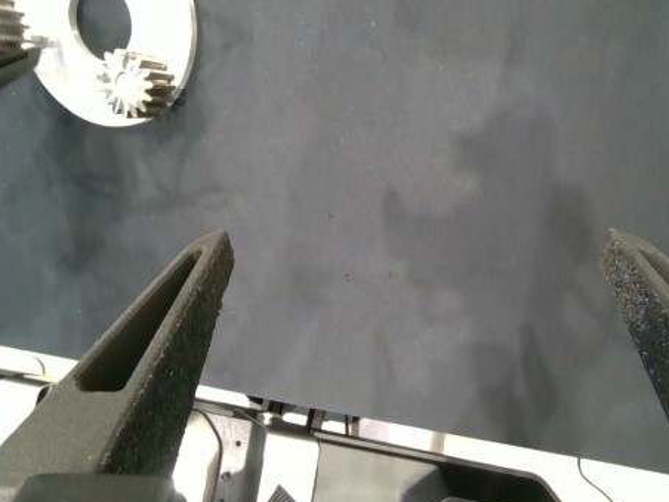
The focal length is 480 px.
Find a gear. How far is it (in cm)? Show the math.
Position in the image: (136, 80)
Opposite edges: (98, 77), (173, 94)
Size in the image = √((173 − 98)² + (94 − 77)²) = 77 px
True size ≈ 4.7 cm
Distance from the camera = focal length × true size ÷ size in the image = 480 × 4.7 ÷ 77 = 29.3 cm
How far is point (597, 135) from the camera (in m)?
0.28
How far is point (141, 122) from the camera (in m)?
0.34
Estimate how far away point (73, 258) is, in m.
0.40
